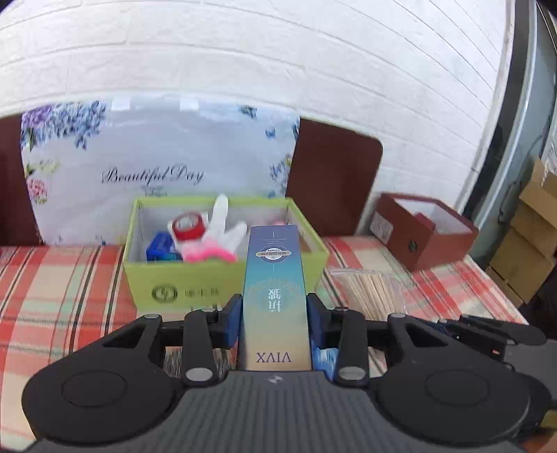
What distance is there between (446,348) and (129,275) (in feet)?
1.028

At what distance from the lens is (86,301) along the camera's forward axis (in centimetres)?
29.6

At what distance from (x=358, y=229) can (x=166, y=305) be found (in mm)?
491

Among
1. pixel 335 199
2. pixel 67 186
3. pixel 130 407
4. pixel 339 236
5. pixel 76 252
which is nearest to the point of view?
pixel 130 407

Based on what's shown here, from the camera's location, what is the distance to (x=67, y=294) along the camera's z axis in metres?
0.292

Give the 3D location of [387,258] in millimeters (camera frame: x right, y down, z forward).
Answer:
(258, 51, 550)

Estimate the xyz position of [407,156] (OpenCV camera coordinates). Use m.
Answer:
(0.336, -0.199, 0.573)

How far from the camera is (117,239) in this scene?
41.6cm

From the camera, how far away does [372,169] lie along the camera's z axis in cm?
52.8

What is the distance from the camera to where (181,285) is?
12.31 inches

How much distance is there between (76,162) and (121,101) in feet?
0.400

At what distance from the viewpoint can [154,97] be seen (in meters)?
0.326

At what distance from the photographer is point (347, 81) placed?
1.365 feet

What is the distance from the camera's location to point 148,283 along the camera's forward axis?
293 millimetres

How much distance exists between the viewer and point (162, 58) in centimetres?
29.8

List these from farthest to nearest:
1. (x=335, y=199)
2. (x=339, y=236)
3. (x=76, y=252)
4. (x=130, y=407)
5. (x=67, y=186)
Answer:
(x=339, y=236) > (x=335, y=199) > (x=76, y=252) > (x=67, y=186) > (x=130, y=407)

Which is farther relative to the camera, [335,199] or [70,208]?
[335,199]

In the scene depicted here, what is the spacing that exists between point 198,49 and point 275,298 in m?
0.382

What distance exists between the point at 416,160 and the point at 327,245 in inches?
13.63

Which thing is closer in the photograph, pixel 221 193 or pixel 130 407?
pixel 130 407

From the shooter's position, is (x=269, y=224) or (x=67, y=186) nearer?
(x=67, y=186)

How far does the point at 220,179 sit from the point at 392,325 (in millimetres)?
388

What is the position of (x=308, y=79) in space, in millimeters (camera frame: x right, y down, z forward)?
(59, -276, 395)
